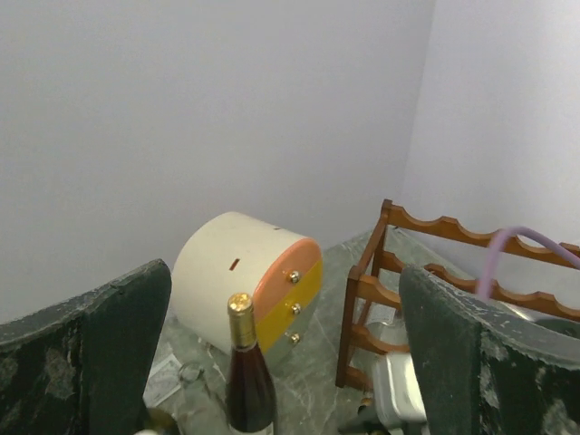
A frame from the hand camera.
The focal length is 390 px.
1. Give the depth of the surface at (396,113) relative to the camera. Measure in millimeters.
about 941 millimeters
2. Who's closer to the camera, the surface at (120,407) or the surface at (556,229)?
the surface at (120,407)
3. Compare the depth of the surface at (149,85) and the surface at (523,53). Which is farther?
the surface at (523,53)
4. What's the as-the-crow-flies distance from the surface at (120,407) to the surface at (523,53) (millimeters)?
about 860 millimeters
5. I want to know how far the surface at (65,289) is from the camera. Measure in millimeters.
about 688 millimeters
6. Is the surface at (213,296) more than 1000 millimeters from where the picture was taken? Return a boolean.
false
